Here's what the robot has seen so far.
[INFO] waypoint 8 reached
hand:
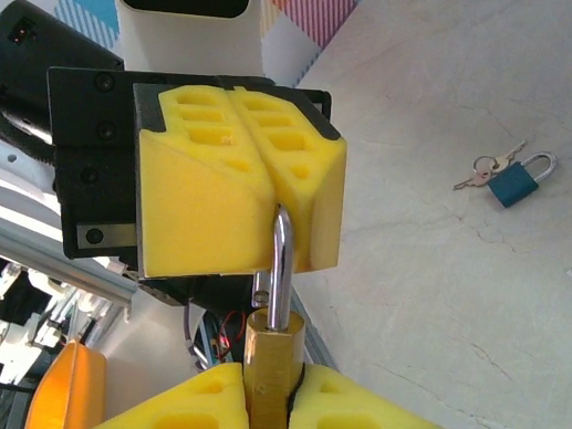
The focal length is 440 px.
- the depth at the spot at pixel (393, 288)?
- 346 mm
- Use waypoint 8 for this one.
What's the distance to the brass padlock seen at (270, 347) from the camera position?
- 76 mm
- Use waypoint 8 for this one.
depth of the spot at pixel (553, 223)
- 278 mm
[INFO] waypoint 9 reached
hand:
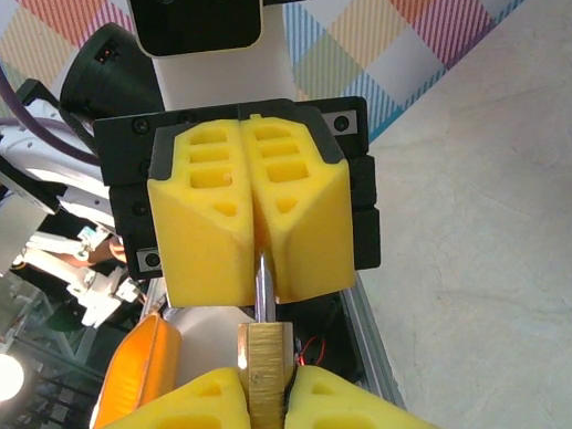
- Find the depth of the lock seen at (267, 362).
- 77 mm
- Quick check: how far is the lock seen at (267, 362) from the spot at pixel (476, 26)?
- 719 mm
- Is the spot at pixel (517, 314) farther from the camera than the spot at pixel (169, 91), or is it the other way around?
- the spot at pixel (517, 314)
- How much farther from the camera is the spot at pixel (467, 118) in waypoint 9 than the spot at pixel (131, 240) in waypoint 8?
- 393 mm
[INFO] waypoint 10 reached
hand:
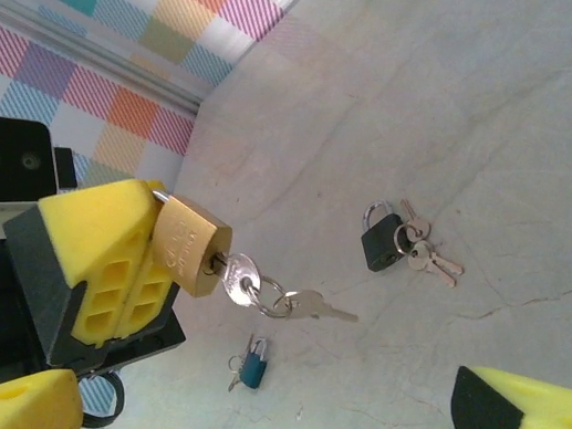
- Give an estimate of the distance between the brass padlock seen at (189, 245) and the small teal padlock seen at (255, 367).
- 270 mm
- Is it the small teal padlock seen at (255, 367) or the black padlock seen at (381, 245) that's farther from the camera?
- the small teal padlock
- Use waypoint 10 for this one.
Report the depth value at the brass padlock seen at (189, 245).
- 128 mm
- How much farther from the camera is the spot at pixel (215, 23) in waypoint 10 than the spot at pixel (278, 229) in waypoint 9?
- 653 mm
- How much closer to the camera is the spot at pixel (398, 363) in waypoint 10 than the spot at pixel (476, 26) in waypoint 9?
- 403 mm
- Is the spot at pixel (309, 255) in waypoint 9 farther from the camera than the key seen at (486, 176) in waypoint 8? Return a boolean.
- false
